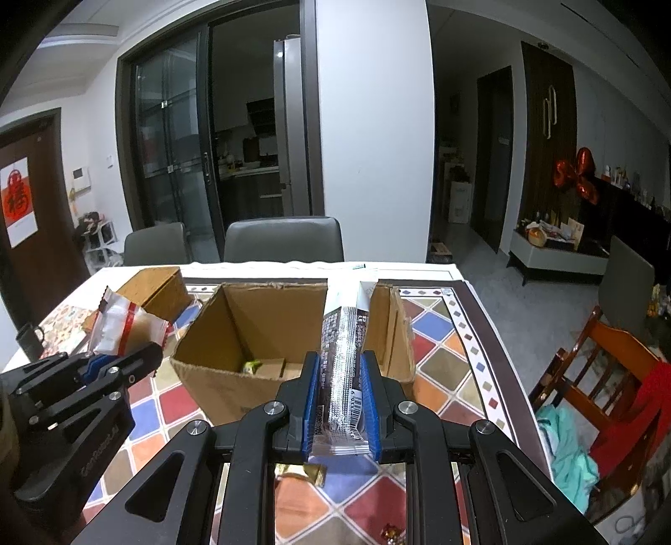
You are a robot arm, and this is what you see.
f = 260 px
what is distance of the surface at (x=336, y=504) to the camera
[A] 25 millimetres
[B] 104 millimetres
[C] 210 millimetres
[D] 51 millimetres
C

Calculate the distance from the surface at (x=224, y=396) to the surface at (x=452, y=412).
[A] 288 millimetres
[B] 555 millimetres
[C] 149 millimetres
A

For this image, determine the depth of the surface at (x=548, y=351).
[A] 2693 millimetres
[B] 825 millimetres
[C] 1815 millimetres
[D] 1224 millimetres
D

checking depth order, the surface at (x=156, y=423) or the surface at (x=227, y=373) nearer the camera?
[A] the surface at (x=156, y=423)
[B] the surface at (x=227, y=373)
B

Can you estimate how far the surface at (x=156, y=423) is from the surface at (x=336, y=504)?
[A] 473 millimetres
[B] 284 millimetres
B

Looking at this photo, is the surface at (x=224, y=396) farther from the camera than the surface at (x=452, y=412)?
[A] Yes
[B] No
B

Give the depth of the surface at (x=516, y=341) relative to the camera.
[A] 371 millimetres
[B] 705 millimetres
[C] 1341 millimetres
C

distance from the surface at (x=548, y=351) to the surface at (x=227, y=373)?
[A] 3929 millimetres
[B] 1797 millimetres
B

